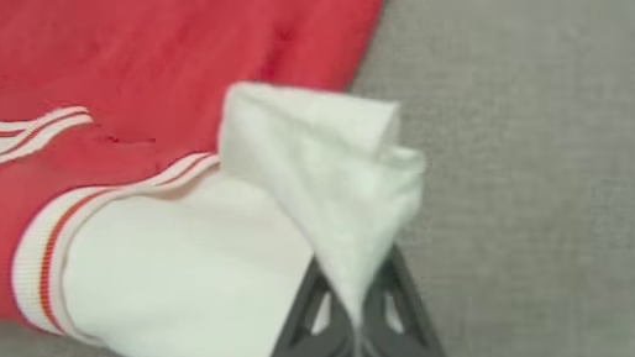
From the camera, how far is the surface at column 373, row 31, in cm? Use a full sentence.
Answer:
Measured from the camera, the surface at column 373, row 31 is 29.9cm away.
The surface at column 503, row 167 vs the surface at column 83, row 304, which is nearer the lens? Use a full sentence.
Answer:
Checking the surface at column 503, row 167 against the surface at column 83, row 304, the one with less depth is the surface at column 83, row 304.
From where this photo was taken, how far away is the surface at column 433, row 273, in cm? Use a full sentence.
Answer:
From the lens, the surface at column 433, row 273 is about 20.7cm away.
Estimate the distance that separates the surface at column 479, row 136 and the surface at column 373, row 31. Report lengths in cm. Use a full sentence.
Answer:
The distance from the surface at column 479, row 136 to the surface at column 373, row 31 is 8.7cm.
